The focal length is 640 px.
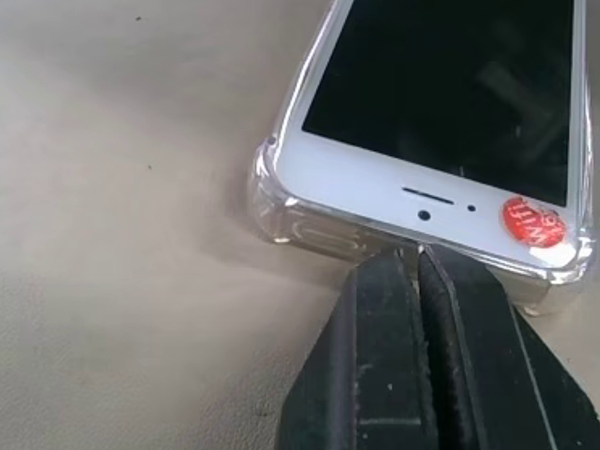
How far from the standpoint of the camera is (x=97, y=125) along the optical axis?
119mm

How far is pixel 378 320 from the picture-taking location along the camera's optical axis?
0.250ft

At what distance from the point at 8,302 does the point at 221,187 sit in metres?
0.038

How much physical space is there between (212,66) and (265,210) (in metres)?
0.041

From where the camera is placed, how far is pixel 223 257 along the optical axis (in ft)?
0.344

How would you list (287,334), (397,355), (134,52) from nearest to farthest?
1. (397,355)
2. (287,334)
3. (134,52)

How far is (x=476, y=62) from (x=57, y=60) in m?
0.084

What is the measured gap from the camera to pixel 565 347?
0.102m

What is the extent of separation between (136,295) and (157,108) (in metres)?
0.041

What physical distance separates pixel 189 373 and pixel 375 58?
0.241ft

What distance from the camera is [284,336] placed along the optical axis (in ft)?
0.319

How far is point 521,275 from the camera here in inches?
3.98

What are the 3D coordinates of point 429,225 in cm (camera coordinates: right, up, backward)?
(2.2, 0.0, -10.5)

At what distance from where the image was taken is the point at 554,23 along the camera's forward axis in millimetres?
145

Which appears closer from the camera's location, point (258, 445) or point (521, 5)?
point (258, 445)

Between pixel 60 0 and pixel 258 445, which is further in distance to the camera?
pixel 60 0

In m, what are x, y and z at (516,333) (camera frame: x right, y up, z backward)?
(0.024, -0.012, -0.069)

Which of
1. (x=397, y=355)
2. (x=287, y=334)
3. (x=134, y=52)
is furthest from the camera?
(x=134, y=52)

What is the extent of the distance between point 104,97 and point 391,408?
8.8 cm

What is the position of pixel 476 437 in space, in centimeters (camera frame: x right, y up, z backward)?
(1.6, -2.0, -5.6)

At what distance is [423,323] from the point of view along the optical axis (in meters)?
0.084

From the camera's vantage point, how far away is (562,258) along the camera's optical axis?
0.337 ft

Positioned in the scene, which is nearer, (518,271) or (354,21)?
(518,271)
